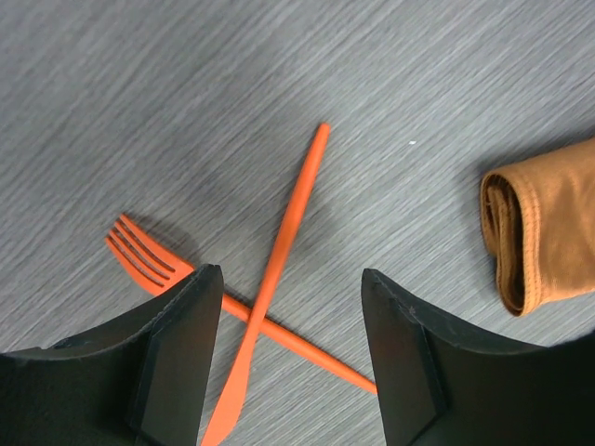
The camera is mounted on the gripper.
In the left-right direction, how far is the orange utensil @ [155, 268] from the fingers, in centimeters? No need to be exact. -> 6 centimeters to the left.
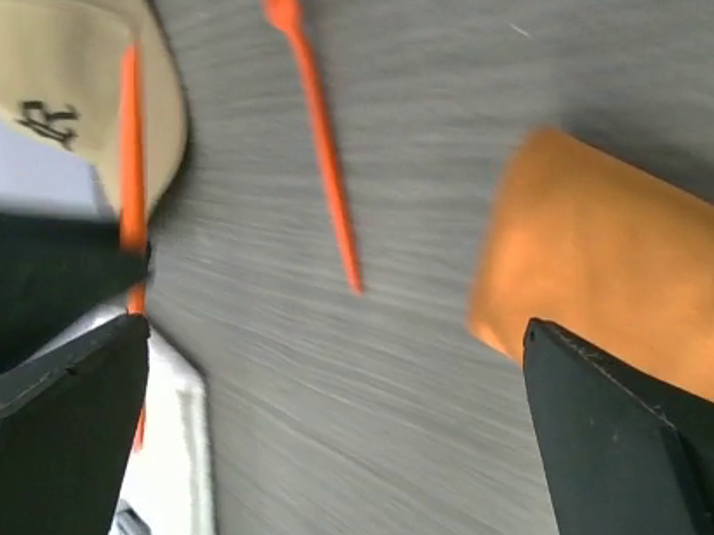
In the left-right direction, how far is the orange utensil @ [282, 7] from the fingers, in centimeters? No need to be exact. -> 3 centimeters to the left.
